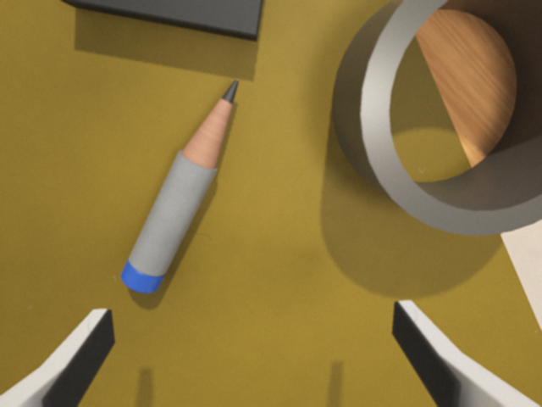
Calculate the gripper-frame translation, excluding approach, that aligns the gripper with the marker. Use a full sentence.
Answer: In the wrist camera view, aligning the jaws with the marker takes a move of 0.032 m to the left and 0.031 m up.
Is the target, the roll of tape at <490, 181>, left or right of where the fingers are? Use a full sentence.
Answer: To grasp the roll of tape, the jaws have to slide right.
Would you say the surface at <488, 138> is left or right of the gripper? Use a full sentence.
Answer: Aligning the TCP with the surface at <488, 138> requires a shift to the right.
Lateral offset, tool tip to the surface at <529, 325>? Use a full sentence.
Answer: The TCP must translate sideways to align with the surface at <529, 325>, by 0.151 m to the right.
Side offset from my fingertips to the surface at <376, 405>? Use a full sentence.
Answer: Laterally, the surface at <376, 405> lies away from the gripper tips by 0.069 m to the right.
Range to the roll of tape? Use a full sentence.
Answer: Relative to the camera, the roll of tape sits at a depth of 0.163 m.
